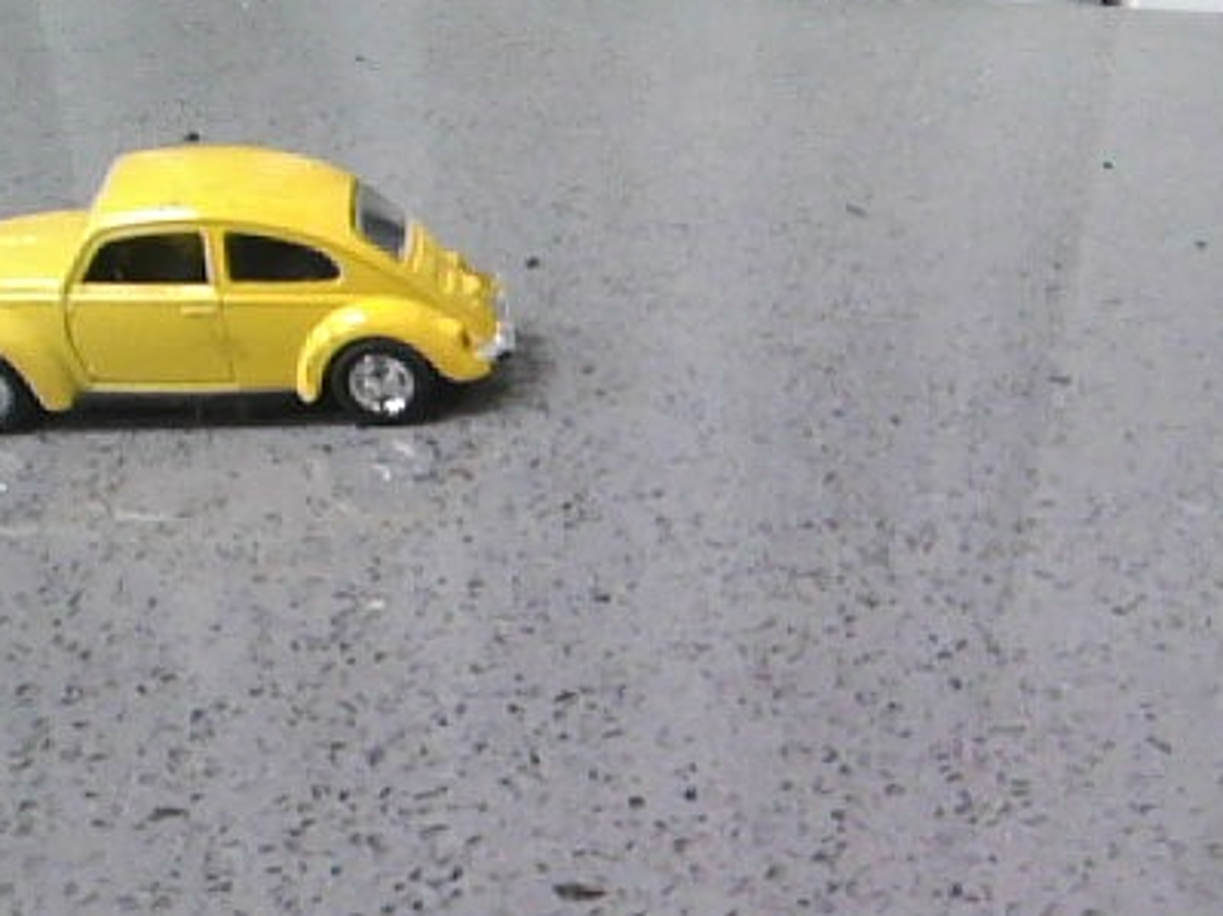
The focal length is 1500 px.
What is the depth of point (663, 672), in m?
0.229
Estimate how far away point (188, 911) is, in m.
0.183
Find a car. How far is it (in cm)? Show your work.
Position in the image: (225, 268)
Edge pixels: (186, 145), (192, 390)
Size in pixels = sqrt((192 - 186)^2 + (390 - 145)^2) = 245 px
Physical size ≈ 4.7 cm
Distance = focal length * physical size / size in pixels = 1500 * 4.7 / 245 = 28.8 cm
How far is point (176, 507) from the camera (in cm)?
25.9
